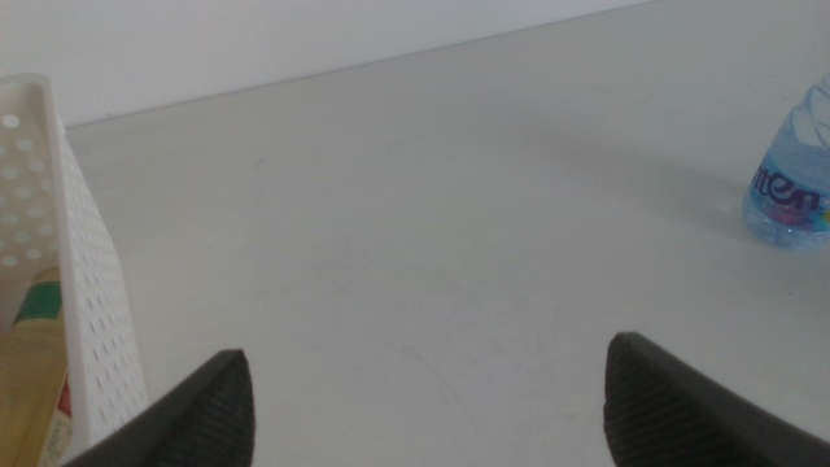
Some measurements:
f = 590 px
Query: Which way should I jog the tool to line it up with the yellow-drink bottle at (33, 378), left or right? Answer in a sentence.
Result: To center on the yellow-drink bottle at (33, 378), the arm must translate left.
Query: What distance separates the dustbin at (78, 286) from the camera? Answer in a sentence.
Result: The dustbin at (78, 286) is at a depth of 0.24 meters.
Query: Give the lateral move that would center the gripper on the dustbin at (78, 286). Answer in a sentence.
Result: The TCP must translate sideways to align with the dustbin at (78, 286), by 0.14 meters to the left.
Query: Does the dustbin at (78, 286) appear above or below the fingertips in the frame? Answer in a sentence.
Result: The dustbin at (78, 286) appears above the fingertips in the frame.
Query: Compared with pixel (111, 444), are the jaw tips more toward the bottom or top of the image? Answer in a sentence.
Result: The jaw tips are nearer the top of the image than pixel (111, 444).
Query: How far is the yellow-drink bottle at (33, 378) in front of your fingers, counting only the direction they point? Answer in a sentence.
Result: Counting only the direction the gripper points, the yellow-drink bottle at (33, 378) is ahead of the jaw tips by 0.15 meters.
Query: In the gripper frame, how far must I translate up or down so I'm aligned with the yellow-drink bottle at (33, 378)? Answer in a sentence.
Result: Relative to where the jaws point in the wrist view, the yellow-drink bottle at (33, 378) is 0.11 meters down.
